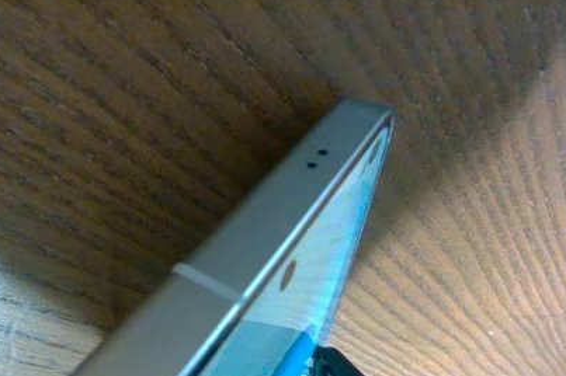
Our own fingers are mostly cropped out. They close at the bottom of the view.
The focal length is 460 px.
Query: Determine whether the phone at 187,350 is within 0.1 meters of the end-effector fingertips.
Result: yes
